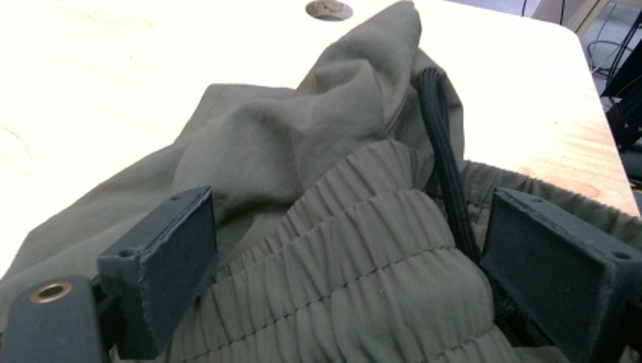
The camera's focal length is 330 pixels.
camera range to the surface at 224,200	0.099 m
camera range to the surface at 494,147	0.225 m
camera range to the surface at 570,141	0.234 m
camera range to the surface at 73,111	0.219 m
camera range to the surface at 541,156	0.223 m
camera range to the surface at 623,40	1.327 m
